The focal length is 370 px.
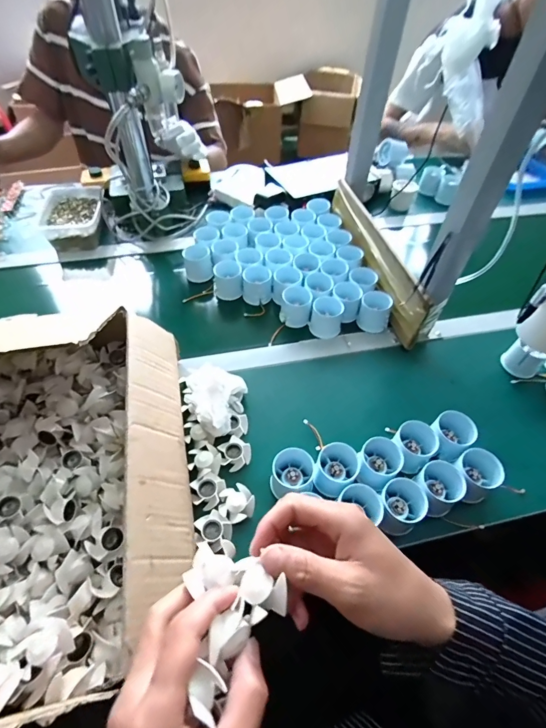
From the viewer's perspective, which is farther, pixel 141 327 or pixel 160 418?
pixel 141 327

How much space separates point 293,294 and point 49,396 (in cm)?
41.4

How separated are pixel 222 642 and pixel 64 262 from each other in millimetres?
803

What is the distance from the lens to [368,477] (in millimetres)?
474

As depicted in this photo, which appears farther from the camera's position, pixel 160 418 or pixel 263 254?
pixel 263 254

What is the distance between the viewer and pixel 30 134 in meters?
1.079

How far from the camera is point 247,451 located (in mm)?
503

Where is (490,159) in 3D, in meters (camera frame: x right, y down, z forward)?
(0.248, -0.233, 0.425)

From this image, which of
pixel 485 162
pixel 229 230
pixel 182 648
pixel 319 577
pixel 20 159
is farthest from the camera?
pixel 20 159

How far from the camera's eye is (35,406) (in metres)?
0.492

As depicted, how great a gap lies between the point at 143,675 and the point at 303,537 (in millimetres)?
139

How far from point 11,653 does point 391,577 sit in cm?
32.6

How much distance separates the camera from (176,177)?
901mm

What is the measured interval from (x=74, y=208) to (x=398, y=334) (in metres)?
0.755

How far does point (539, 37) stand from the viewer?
348 mm

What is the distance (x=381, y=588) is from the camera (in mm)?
250

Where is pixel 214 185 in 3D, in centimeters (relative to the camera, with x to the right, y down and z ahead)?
(-16.1, -48.8, 102.5)

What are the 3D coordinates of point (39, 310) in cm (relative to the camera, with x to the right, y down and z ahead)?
(-50.1, -11.6, 80.2)

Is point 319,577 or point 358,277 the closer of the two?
point 319,577

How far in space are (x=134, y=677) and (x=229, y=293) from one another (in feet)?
1.933

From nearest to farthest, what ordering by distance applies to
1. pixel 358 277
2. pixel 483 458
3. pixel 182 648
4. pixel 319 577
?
1. pixel 182 648
2. pixel 319 577
3. pixel 483 458
4. pixel 358 277

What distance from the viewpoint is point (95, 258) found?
2.715ft

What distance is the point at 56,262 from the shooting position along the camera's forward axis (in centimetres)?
79.2
